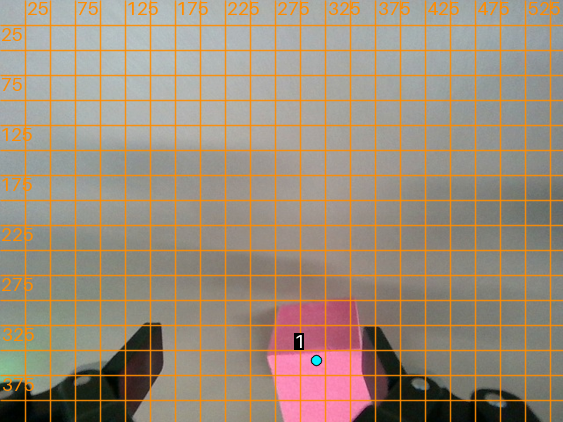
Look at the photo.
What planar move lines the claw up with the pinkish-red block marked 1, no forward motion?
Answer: right by 30mm and down by 32mm
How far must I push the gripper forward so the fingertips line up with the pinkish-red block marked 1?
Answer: 42mm
